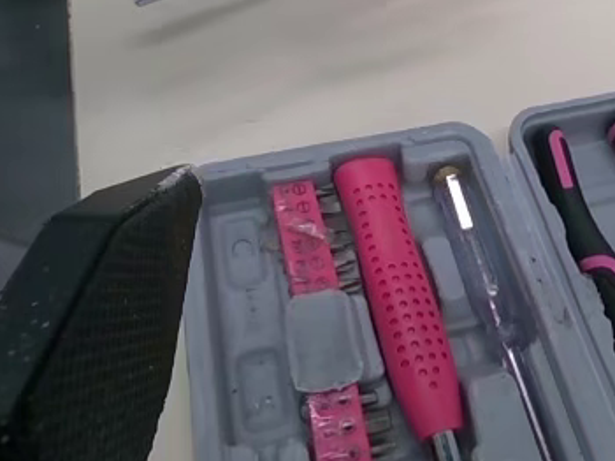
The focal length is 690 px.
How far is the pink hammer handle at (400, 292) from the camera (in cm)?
24.1
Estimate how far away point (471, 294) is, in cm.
23.6
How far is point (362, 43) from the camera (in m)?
0.316
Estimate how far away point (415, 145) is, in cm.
26.4
